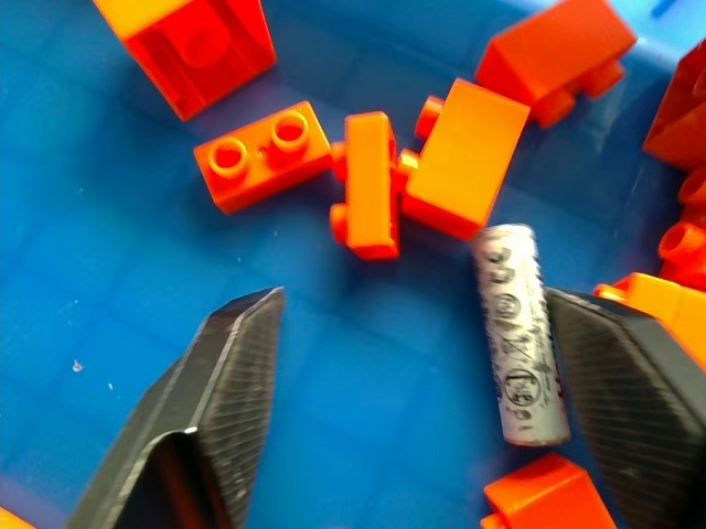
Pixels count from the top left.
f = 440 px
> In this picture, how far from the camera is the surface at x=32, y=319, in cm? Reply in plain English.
Relative to the camera, the surface at x=32, y=319 sits at a depth of 11.2 cm.
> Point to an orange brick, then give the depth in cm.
x=464, y=161, 10.1 cm
